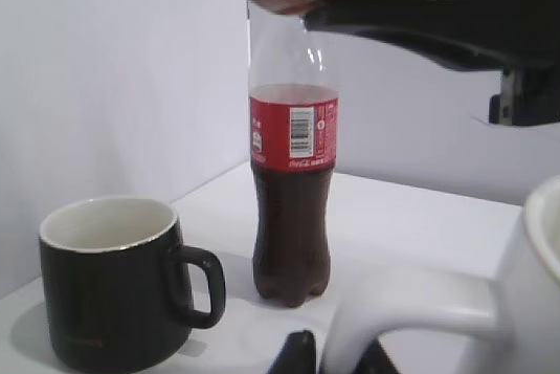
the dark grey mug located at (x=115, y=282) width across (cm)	10.8
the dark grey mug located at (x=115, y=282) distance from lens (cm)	30.0
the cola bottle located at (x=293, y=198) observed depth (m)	0.363
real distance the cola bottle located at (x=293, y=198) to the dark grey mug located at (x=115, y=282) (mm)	129
